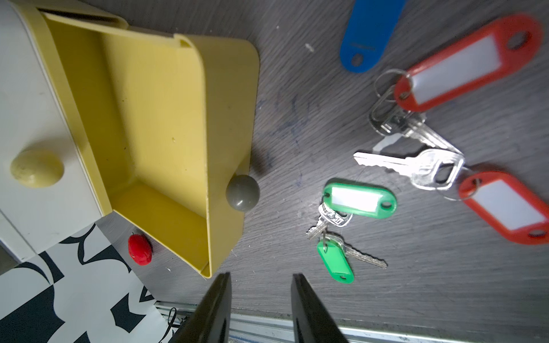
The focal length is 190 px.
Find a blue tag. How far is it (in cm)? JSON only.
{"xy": [374, 16], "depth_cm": 9.5}
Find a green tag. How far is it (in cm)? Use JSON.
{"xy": [363, 200], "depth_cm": 13.9}
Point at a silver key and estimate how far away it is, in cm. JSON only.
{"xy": [351, 253], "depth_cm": 16.6}
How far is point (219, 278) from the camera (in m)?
0.088
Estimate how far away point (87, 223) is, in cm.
22.2
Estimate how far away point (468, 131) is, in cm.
9.7
